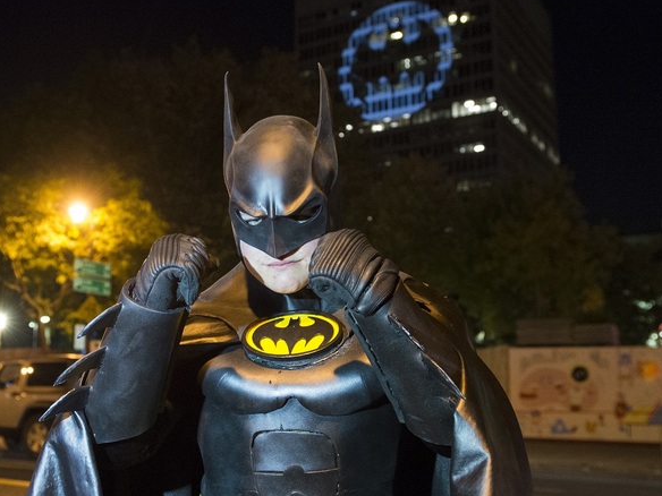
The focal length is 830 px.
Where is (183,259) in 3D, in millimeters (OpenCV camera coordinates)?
(-392, 32, 2203)

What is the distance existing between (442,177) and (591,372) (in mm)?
21513

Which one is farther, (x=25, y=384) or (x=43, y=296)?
(x=43, y=296)

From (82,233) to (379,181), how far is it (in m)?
15.5

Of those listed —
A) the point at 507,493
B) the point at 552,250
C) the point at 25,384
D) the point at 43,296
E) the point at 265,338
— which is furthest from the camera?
the point at 552,250

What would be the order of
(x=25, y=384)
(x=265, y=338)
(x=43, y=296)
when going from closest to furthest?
(x=265, y=338)
(x=25, y=384)
(x=43, y=296)

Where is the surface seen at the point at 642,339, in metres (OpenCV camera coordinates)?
(18.92, 5.55, 50.70)

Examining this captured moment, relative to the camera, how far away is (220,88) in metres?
23.0

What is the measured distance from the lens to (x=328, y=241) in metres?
2.25

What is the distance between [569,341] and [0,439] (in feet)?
42.4

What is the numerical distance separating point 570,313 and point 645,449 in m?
18.3

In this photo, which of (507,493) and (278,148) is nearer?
(507,493)

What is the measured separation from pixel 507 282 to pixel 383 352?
32.4 m

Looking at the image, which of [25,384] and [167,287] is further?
[25,384]

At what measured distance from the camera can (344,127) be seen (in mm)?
25085

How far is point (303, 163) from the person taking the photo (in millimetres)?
2650

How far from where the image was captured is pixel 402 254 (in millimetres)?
34168

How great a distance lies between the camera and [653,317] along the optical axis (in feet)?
173

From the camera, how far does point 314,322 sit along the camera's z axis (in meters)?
2.68

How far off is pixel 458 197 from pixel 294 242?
34.3m

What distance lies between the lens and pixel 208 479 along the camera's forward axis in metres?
2.72

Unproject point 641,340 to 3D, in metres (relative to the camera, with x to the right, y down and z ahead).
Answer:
(18.77, 5.59, 50.48)

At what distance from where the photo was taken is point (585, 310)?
3607cm
